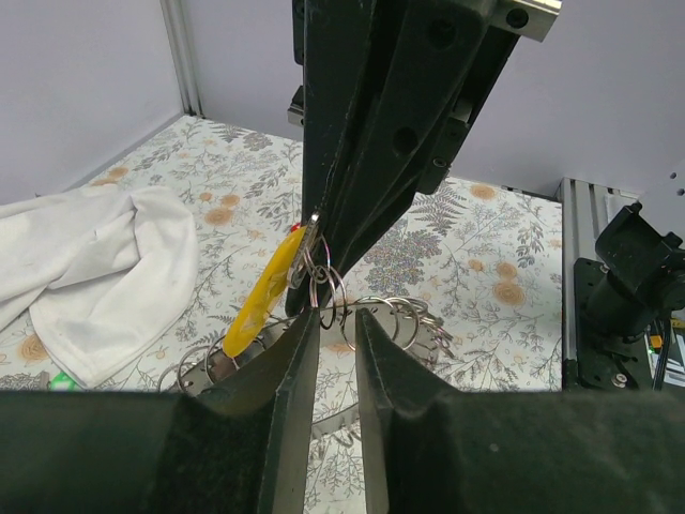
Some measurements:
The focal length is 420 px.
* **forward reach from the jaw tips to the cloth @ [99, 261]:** 8.8 in.
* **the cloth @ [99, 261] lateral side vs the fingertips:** Left.
